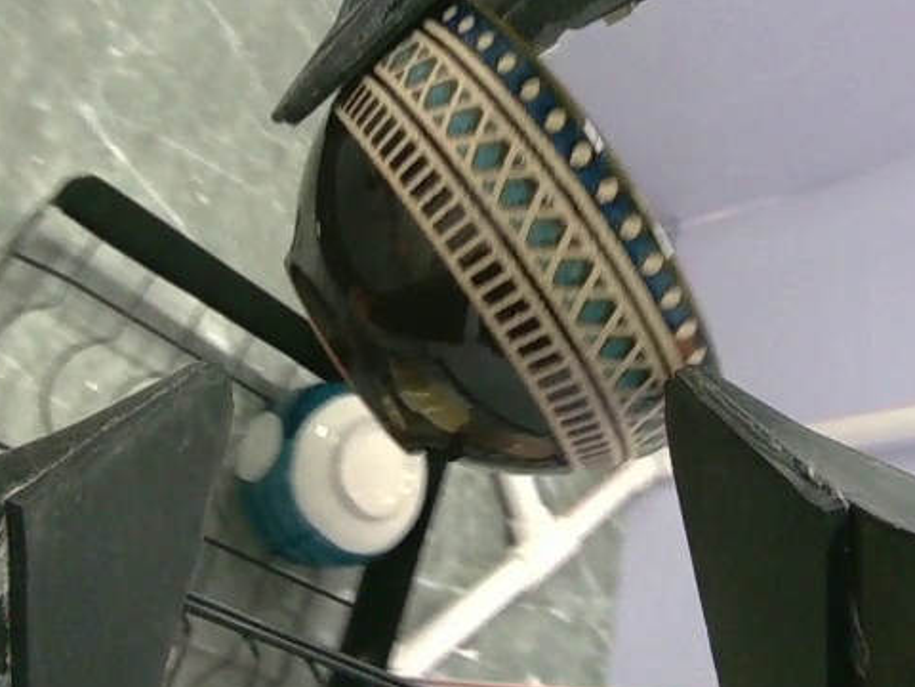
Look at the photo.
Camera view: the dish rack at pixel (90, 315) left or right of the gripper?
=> left
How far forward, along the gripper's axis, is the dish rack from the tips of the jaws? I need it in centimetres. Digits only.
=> 20.4
